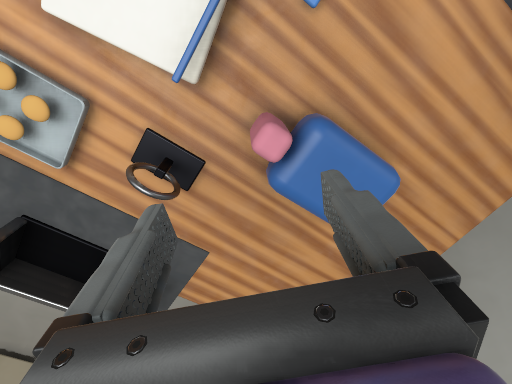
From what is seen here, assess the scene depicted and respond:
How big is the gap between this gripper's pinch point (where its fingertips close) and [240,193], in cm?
33.4

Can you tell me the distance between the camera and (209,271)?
57.0cm

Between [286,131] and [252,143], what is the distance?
0.049 m

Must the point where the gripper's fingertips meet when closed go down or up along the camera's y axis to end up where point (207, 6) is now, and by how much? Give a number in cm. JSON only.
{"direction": "up", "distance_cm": 23.0}

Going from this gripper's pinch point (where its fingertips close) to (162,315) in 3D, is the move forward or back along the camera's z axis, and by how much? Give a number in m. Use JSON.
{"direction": "back", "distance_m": 0.088}

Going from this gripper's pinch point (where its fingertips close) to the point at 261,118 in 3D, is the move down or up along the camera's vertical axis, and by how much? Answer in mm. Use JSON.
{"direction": "up", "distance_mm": 118}

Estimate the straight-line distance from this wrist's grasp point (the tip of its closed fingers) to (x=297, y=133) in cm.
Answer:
25.8

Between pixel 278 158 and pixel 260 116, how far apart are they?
3.33 inches

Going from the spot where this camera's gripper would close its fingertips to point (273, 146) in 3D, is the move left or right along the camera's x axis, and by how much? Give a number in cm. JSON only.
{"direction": "right", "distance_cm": 2.9}

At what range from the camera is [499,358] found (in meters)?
1.041

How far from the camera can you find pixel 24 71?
376 millimetres

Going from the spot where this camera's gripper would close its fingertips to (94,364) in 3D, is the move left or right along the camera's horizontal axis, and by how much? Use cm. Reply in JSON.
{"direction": "left", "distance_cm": 2.9}

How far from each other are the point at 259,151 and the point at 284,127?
5.1 cm

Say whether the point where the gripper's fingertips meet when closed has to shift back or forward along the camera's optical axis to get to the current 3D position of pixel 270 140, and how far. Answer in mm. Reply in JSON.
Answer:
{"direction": "forward", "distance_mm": 187}

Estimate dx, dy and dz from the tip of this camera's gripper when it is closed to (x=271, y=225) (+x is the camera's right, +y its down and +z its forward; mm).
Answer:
(38, 59, 369)

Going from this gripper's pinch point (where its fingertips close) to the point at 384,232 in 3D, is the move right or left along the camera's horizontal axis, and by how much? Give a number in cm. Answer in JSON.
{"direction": "right", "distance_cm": 5.1}

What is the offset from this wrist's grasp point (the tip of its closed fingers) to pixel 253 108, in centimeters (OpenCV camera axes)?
(0.2, -14.5, 26.4)

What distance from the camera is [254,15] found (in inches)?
14.20

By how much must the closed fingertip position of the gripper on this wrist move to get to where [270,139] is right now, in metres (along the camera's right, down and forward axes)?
(0.025, -0.079, 0.187)

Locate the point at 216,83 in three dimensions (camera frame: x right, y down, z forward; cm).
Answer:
(-6.1, -16.8, 39.8)
